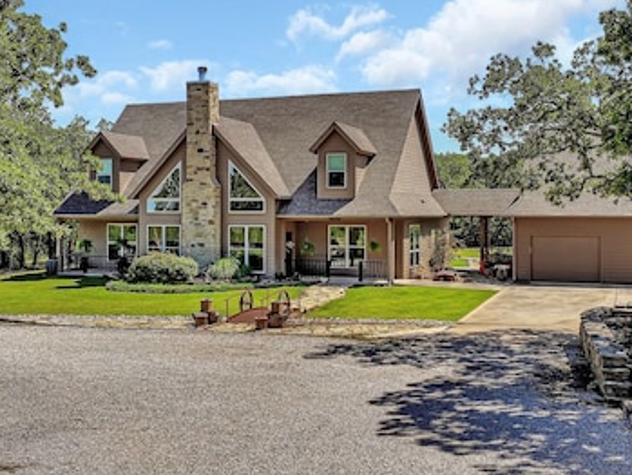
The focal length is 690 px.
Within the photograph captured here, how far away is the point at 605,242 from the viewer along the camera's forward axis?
2933 centimetres

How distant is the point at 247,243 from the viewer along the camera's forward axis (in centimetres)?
3054

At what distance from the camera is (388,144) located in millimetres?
31229

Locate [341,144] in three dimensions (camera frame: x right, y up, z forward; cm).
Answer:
(109, 403, 2945)

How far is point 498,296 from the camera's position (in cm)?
2515

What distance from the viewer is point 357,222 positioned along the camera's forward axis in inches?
1182

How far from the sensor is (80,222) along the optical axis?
1379 inches

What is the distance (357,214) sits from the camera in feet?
92.6

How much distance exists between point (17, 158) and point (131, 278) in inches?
680

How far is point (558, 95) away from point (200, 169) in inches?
614

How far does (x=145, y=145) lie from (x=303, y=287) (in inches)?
508

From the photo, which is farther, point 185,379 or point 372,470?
point 185,379

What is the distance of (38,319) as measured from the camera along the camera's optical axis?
20852mm

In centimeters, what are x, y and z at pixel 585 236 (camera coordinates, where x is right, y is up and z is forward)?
(1158, 6, 2961)

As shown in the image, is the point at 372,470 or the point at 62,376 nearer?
the point at 372,470

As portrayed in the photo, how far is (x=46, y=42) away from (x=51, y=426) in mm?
6526

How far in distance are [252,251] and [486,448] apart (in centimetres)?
2207

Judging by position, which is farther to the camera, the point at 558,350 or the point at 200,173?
the point at 200,173

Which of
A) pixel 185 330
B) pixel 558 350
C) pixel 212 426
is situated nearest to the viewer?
pixel 212 426

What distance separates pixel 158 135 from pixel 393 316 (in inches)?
782

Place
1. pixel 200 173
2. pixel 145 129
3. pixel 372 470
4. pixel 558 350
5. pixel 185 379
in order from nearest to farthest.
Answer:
1. pixel 372 470
2. pixel 185 379
3. pixel 558 350
4. pixel 200 173
5. pixel 145 129

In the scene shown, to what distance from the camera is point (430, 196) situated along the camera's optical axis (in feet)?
112

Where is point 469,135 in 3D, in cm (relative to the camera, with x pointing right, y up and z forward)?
(569, 380, 2532)
